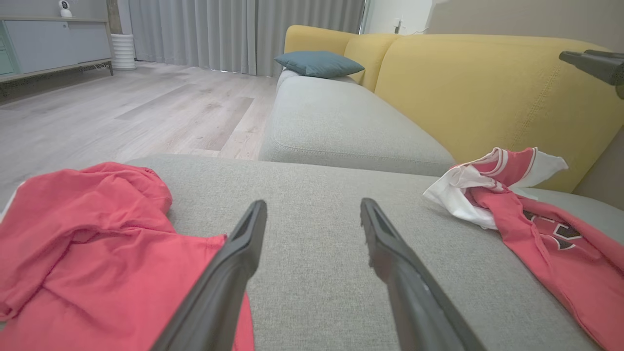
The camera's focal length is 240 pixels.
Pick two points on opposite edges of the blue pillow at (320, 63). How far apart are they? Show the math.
Physical span: about 64.6 cm
Edges: (275, 59), (364, 68)
Span in the image = sqrt((364 - 275)^2 + (68 - 59)^2) = 89 px
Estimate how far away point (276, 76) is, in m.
3.421
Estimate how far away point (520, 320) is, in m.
0.208
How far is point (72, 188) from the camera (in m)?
0.255
